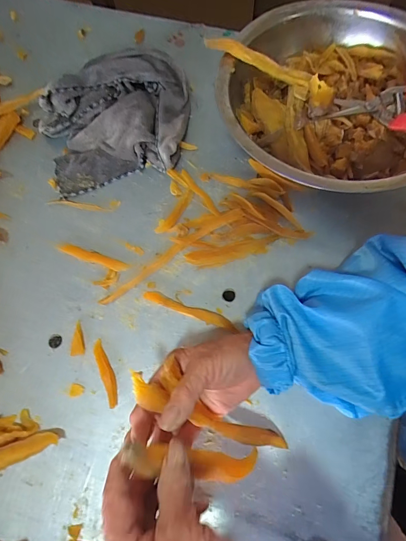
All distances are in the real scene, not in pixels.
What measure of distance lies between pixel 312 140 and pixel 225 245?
160 mm

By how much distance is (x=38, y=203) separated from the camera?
1.369 feet

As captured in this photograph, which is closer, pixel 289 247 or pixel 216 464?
pixel 216 464

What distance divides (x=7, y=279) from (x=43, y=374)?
12.5 centimetres

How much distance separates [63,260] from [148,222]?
0.11 m

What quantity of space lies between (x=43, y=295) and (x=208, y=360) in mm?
225

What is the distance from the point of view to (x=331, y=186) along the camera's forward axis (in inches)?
13.05

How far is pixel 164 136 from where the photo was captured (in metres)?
0.42

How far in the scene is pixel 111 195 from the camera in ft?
1.38

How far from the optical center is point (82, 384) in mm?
348

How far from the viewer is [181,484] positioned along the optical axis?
218 mm

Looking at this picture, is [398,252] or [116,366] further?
[116,366]

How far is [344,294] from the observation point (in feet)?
1.01

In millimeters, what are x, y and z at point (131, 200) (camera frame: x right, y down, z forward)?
(-93, -92, 419)

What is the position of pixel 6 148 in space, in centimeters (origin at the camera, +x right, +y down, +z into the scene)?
(-27.6, -17.1, 44.8)

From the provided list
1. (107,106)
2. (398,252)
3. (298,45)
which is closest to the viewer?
(398,252)

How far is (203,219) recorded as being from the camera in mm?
402

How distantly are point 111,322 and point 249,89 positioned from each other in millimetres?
355

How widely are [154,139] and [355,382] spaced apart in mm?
361

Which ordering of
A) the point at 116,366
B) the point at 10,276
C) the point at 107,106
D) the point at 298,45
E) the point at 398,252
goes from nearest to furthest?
the point at 398,252 → the point at 116,366 → the point at 10,276 → the point at 107,106 → the point at 298,45

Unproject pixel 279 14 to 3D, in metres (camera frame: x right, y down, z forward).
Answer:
(0.101, -0.339, 0.421)

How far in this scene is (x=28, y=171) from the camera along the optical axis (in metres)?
0.44

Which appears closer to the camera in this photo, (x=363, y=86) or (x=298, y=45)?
(x=363, y=86)
